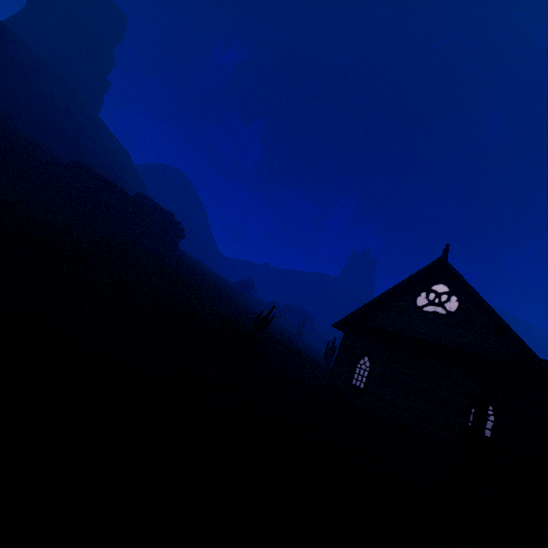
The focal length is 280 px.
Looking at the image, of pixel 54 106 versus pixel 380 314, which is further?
pixel 54 106

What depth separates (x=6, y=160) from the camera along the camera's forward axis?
24.3 m

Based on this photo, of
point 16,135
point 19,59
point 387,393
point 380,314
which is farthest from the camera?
point 19,59

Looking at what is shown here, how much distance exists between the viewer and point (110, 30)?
6102 cm

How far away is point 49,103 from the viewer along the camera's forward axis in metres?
44.9

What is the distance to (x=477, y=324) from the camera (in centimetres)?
1359

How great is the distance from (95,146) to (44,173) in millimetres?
30336

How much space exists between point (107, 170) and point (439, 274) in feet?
189

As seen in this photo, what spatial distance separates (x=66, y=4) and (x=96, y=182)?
5369cm

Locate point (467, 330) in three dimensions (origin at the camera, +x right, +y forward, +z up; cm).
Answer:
(956, 1377, -284)

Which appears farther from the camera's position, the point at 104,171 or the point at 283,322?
the point at 283,322

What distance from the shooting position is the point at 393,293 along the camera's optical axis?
16895 millimetres

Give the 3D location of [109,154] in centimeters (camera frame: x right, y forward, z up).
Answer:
(-3326, 5608, 2400)

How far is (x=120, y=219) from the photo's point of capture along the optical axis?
30.7 meters

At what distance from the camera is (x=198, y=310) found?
19344 millimetres

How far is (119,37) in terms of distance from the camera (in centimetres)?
6346

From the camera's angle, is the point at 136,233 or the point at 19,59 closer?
the point at 136,233

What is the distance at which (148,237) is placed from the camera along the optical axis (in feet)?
117

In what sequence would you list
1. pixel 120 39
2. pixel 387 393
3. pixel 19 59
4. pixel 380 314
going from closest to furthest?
pixel 387 393 < pixel 380 314 < pixel 19 59 < pixel 120 39

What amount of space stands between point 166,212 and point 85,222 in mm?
20062

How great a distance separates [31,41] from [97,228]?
182 feet

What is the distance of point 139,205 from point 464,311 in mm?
36854

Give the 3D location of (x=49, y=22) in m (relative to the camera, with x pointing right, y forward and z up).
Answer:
(-44.03, 54.40, 49.16)
